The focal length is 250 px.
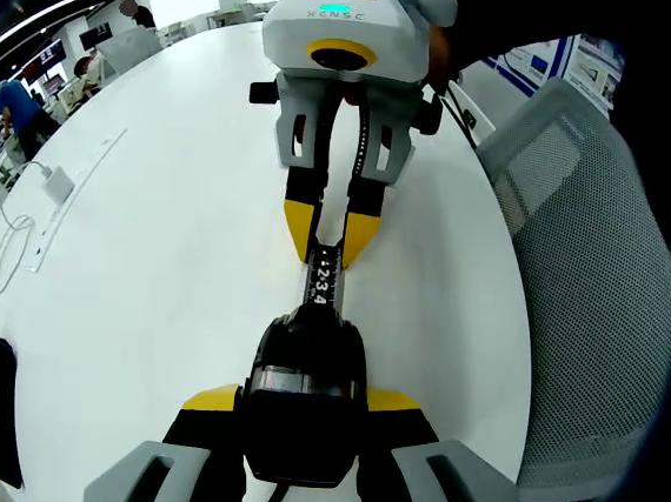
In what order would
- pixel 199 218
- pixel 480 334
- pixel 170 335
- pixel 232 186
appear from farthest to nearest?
pixel 232 186, pixel 199 218, pixel 480 334, pixel 170 335

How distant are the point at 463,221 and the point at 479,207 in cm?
4.0

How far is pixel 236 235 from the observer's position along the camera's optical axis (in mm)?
198

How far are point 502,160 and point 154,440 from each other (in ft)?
1.603

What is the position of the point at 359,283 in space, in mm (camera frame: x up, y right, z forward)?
(-24, 18, 185)

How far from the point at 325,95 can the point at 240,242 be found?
0.130 meters

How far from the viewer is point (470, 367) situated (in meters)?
0.158

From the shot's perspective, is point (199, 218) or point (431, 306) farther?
point (199, 218)

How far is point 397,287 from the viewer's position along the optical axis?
18.6 cm

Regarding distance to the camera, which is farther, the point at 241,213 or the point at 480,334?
the point at 241,213

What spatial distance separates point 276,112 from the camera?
0.306 meters

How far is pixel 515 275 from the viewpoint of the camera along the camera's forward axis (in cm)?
20.4

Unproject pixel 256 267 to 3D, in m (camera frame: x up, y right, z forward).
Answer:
(-0.012, -0.061, 0.185)

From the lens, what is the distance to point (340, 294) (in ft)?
0.578

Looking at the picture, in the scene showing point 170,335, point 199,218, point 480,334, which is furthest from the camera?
point 199,218

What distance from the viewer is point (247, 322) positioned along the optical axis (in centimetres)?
16.2

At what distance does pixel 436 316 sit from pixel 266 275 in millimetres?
133

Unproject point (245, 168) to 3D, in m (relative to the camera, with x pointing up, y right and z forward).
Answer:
(0.088, -0.092, 0.241)

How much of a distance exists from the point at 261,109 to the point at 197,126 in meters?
0.097

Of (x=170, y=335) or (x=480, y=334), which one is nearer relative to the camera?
(x=170, y=335)

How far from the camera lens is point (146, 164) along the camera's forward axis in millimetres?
246

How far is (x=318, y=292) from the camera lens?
0.557 feet

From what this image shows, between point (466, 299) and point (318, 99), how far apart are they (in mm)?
185
